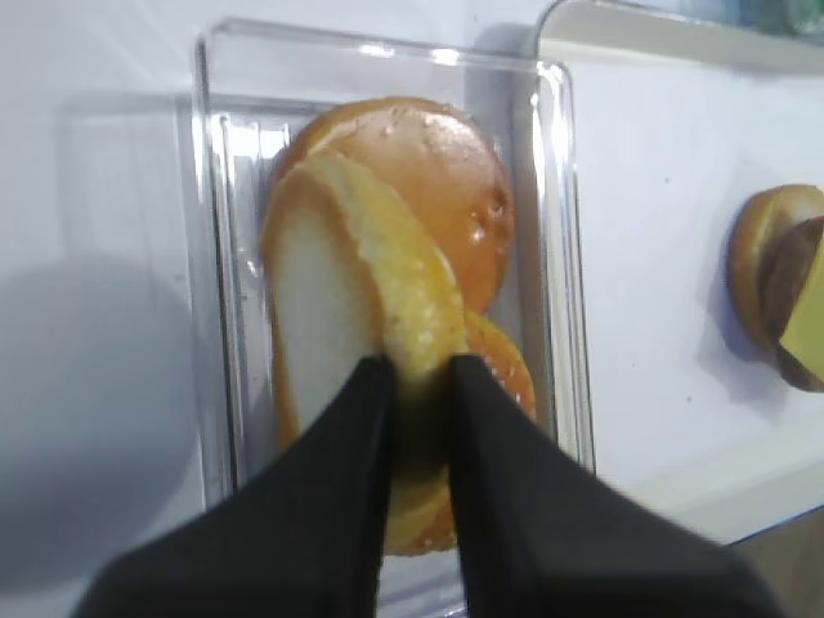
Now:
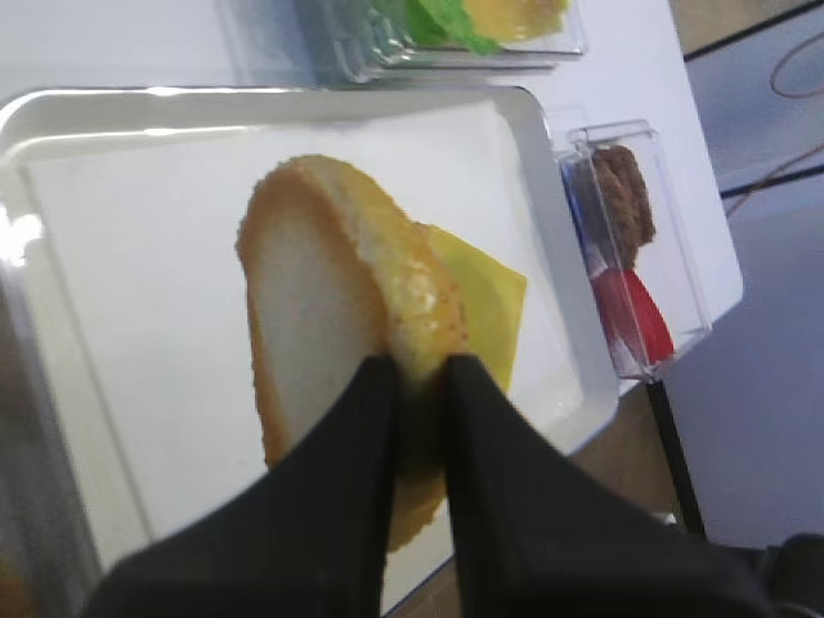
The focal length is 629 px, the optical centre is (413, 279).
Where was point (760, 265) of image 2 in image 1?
out of view
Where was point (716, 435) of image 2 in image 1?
out of view
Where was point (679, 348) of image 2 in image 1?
out of view
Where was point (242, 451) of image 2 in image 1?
[629, 356]
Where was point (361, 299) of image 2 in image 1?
moved
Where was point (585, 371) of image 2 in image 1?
out of view
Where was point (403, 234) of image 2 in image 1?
moved
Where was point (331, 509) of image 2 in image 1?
on the gripper
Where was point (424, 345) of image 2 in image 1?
moved
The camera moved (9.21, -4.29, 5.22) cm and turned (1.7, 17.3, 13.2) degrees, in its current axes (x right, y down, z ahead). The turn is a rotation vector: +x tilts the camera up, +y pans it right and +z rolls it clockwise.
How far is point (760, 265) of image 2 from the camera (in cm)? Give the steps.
Same point in image 1: out of view, so can't triangulate
Depth ~ 164.0 cm
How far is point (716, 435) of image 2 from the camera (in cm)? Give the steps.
Same point in image 1: out of view, so can't triangulate
Depth ~ 184.7 cm
